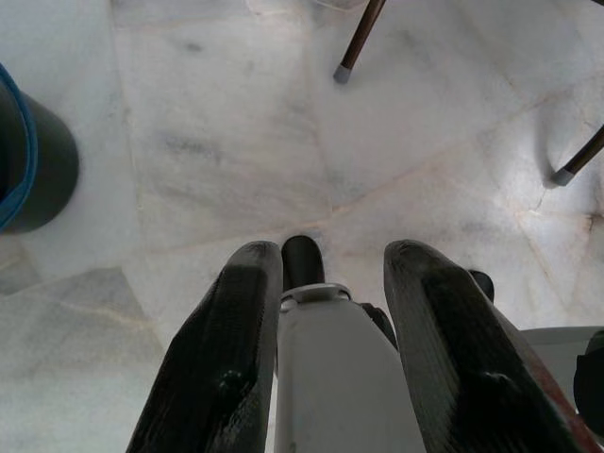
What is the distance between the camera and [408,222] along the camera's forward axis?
0.656 metres

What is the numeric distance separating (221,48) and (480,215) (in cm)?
52.9

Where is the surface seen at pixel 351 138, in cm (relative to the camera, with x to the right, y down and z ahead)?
(7.6, -15.8, 65.3)

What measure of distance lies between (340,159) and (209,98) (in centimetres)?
24.4

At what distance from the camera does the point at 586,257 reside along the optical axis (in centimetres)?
67.1

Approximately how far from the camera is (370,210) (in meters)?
0.652

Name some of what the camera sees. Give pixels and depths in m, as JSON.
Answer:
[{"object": "bin", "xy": [27, 160], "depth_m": 0.471}]

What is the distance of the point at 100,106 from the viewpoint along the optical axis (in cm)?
64.2

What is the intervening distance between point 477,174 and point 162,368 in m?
0.691

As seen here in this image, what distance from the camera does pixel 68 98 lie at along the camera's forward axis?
25.25 inches

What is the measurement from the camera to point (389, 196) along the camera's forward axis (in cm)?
65.4

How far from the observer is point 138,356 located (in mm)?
637

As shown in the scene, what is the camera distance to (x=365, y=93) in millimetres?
655

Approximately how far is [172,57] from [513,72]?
59.2cm

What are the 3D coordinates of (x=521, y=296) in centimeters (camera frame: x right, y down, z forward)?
(37.0, 11.3, 66.4)
